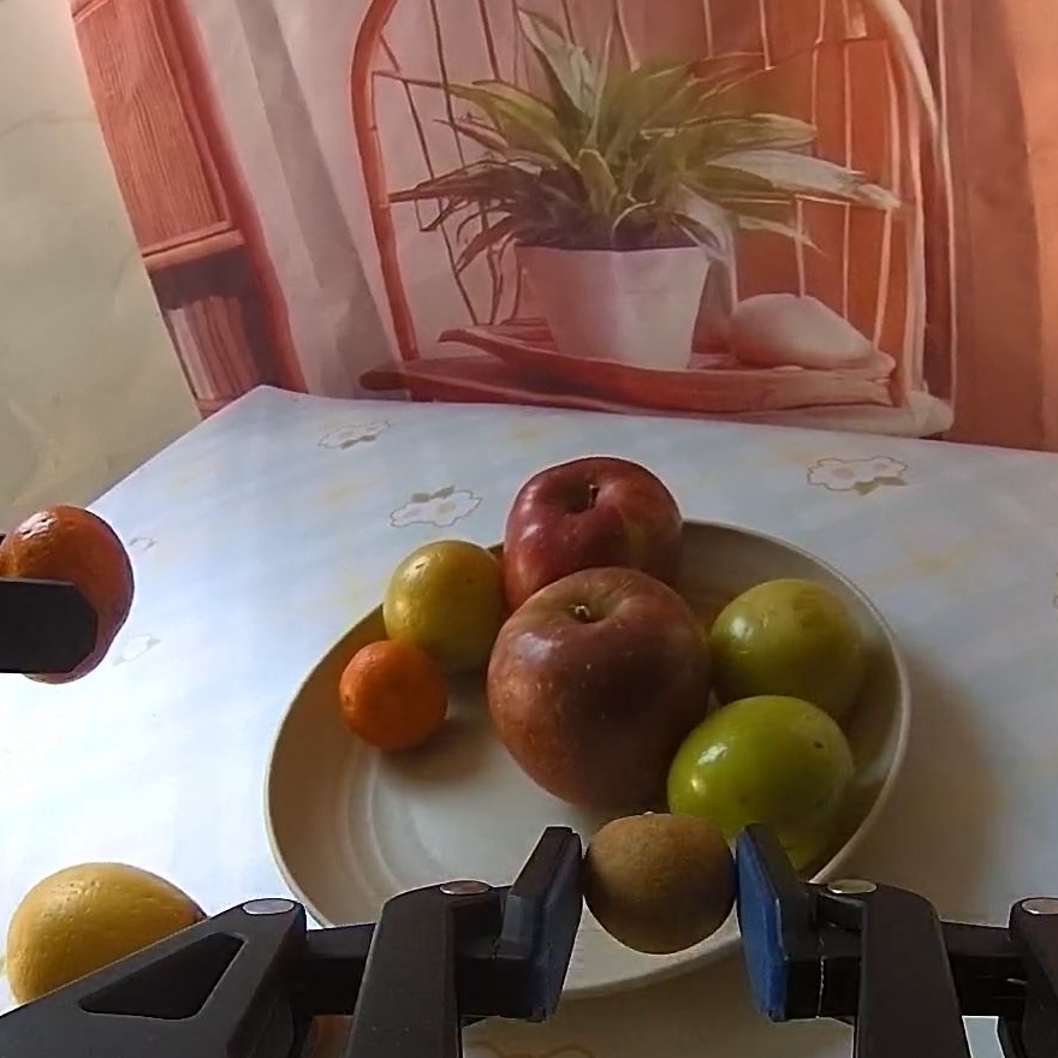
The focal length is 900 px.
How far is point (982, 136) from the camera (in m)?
0.401
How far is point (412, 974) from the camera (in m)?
0.080
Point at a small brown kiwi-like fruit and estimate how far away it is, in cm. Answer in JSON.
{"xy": [655, 874], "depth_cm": 13.1}
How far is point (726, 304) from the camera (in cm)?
52.3
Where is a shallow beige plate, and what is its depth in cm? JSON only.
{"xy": [362, 825], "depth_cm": 26.5}
